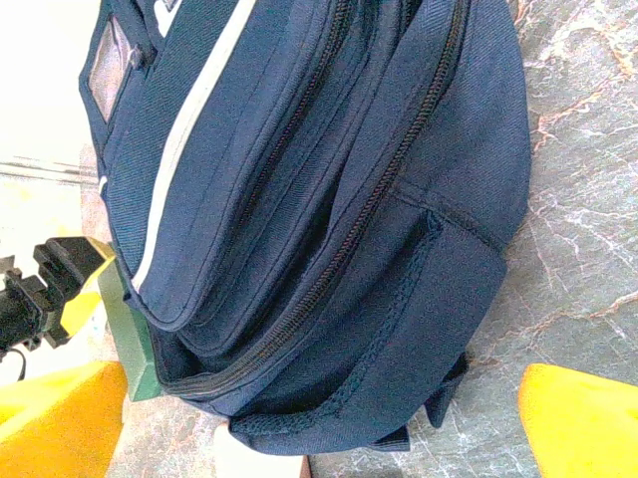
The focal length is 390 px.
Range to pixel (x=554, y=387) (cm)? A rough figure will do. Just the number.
8
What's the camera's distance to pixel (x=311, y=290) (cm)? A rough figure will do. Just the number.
14
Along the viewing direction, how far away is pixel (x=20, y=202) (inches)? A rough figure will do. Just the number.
29
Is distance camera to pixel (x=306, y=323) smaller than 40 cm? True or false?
true
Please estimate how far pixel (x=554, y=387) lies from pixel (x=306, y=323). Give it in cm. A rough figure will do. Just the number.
9
